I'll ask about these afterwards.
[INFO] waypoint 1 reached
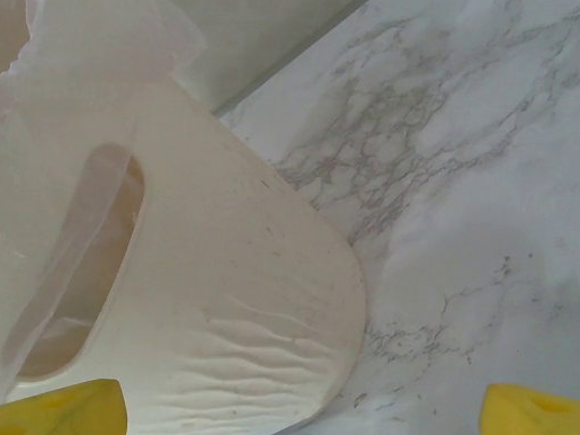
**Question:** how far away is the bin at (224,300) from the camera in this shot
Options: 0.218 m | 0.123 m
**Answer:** 0.218 m

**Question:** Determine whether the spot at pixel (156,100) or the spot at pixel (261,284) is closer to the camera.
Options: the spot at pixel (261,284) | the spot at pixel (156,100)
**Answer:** the spot at pixel (156,100)

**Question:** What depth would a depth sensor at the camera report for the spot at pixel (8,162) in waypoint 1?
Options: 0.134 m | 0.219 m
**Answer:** 0.134 m

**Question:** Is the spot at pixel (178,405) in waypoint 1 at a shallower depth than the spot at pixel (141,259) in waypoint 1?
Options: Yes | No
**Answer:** No

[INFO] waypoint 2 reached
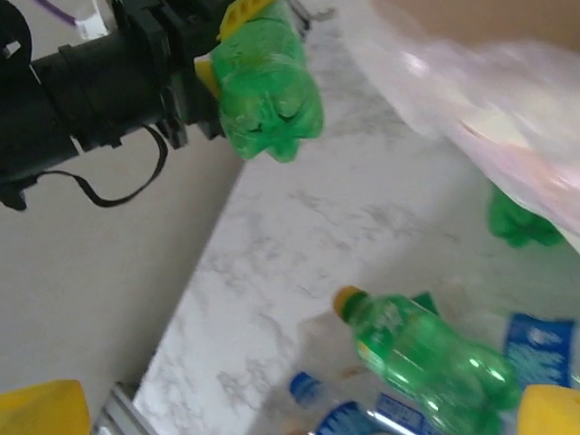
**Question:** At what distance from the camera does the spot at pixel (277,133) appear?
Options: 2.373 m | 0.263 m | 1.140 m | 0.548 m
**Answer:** 0.263 m

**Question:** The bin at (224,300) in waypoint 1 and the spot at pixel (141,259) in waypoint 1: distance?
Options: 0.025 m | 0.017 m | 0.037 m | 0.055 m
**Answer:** 0.055 m

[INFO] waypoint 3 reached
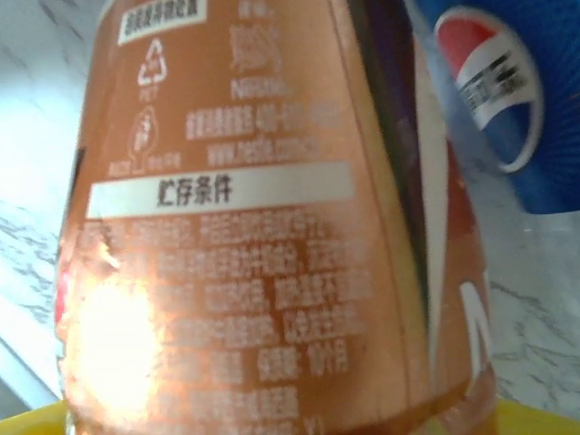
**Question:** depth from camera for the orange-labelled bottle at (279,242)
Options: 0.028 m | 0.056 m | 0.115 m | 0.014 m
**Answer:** 0.056 m

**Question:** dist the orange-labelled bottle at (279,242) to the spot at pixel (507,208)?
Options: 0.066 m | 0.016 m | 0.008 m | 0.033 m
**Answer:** 0.066 m

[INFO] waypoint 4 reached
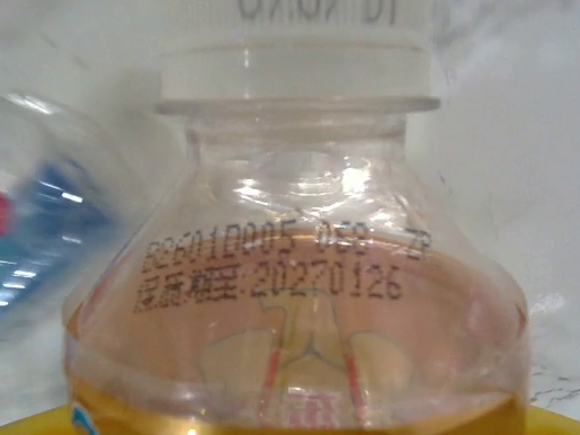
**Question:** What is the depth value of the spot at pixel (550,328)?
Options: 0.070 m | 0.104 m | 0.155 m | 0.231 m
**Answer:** 0.155 m

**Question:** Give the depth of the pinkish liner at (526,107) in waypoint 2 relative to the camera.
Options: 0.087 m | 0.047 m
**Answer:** 0.087 m

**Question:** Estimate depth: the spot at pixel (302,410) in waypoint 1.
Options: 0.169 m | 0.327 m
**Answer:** 0.327 m

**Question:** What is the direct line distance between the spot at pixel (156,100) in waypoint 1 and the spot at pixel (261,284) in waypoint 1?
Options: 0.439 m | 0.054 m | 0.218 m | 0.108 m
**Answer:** 0.108 m

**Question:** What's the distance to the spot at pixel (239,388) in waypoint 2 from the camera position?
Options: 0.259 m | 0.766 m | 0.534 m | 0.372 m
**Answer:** 0.534 m

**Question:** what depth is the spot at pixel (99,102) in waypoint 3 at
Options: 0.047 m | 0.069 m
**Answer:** 0.069 m

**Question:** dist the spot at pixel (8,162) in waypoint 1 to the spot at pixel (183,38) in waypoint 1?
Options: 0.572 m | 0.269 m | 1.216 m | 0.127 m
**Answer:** 0.127 m

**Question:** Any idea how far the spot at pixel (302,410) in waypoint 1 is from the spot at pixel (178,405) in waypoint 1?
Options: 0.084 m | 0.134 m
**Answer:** 0.134 m

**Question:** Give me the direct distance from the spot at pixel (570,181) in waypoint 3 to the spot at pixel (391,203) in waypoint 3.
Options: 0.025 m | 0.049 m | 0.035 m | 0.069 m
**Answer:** 0.025 m

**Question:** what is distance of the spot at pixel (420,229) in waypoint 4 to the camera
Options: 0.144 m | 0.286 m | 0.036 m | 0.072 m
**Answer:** 0.144 m

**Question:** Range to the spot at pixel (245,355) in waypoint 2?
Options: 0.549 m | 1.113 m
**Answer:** 0.549 m

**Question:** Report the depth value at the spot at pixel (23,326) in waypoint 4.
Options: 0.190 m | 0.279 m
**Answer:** 0.190 m

